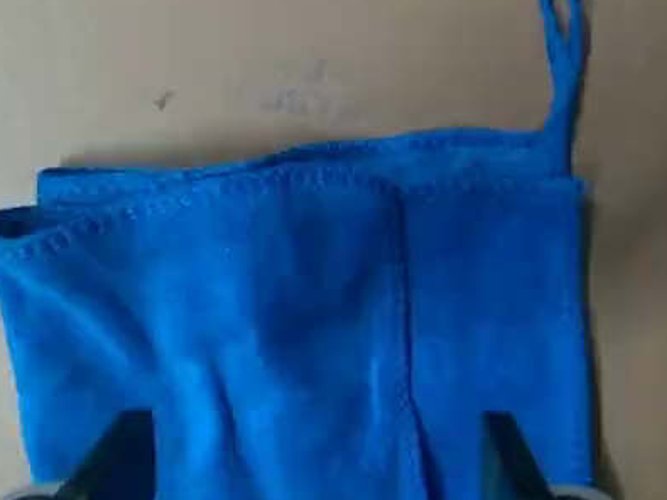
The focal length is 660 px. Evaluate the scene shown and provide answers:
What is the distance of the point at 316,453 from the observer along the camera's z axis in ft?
0.656

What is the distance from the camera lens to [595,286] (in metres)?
0.201

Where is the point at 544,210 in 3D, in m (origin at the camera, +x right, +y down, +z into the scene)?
(0.062, -0.012, 0.189)

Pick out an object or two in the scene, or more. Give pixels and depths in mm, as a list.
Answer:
- dishcloth [304,362]: 192 mm

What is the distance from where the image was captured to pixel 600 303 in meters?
0.202

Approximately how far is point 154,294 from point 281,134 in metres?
0.058

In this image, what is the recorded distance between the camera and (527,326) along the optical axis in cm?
19.6

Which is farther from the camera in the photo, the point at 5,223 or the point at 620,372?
the point at 620,372

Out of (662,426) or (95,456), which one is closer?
(95,456)

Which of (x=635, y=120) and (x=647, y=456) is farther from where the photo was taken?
(x=647, y=456)

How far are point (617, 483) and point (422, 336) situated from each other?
8.6 centimetres

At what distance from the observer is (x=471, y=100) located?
187 mm

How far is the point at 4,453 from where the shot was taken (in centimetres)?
21.2

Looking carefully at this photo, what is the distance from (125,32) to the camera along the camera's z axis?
18.3cm

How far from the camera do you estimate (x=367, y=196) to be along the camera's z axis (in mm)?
181

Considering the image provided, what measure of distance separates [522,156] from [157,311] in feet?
0.374

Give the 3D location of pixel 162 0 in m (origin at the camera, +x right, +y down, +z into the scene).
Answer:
(-0.048, -0.071, 0.181)

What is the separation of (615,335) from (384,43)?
115mm
